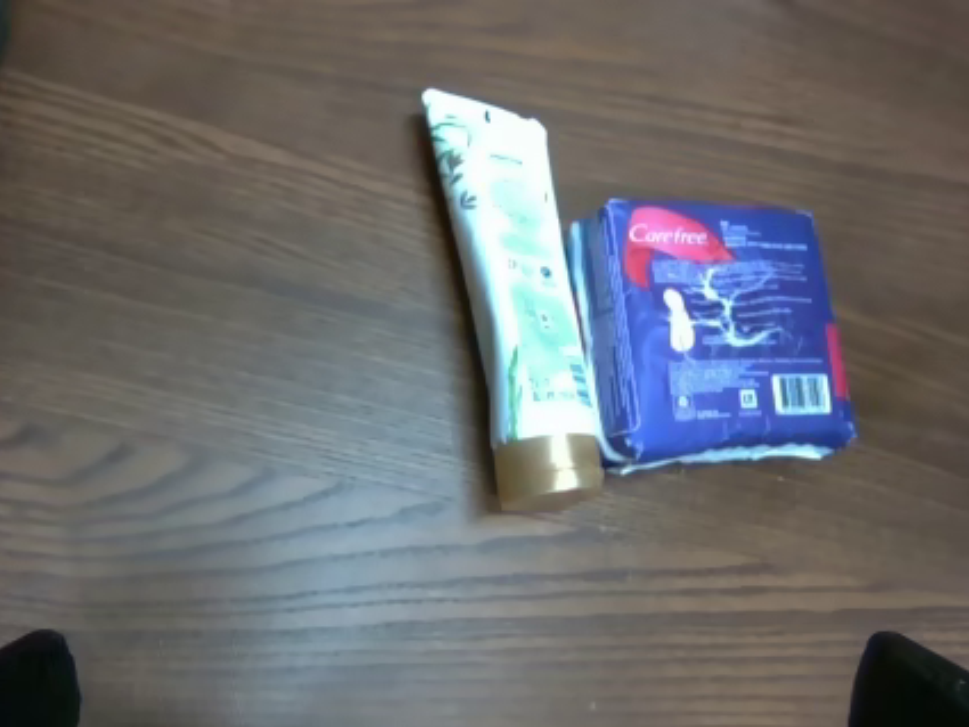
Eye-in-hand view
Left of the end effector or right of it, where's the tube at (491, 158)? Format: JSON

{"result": "right"}

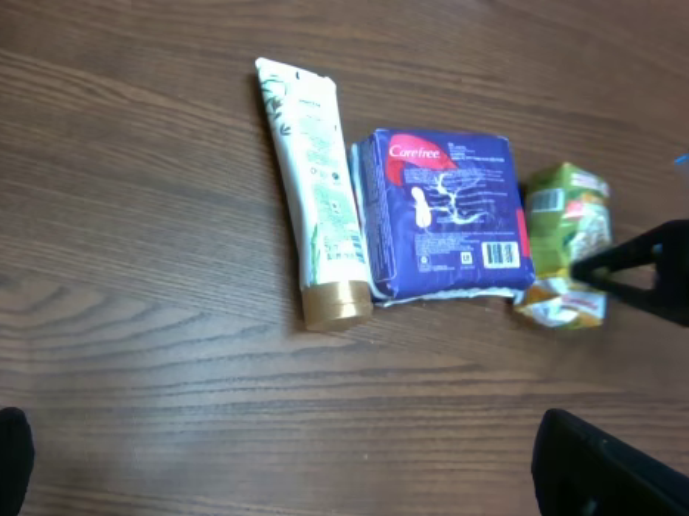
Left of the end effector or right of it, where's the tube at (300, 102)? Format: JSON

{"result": "right"}

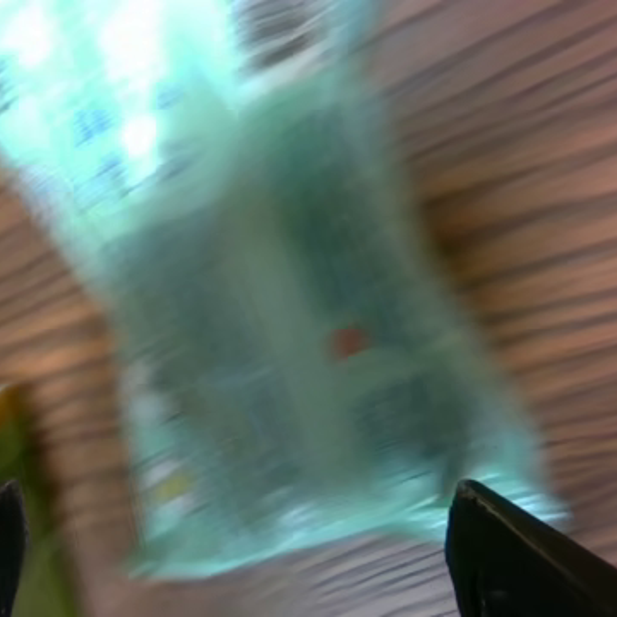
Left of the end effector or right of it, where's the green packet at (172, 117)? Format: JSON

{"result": "left"}

